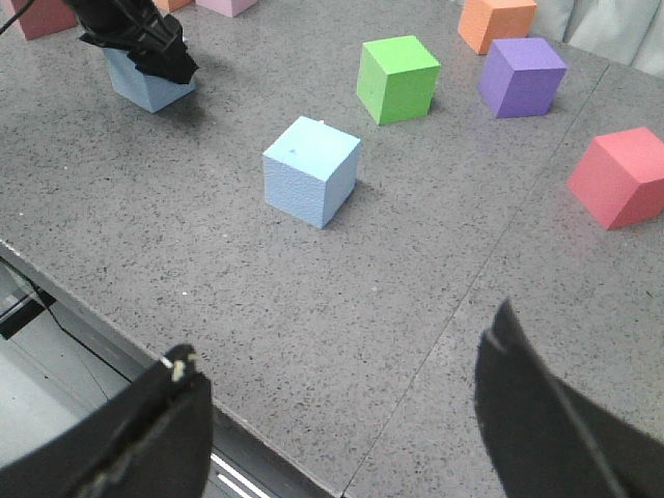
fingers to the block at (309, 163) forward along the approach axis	30.6 cm
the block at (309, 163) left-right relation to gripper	left
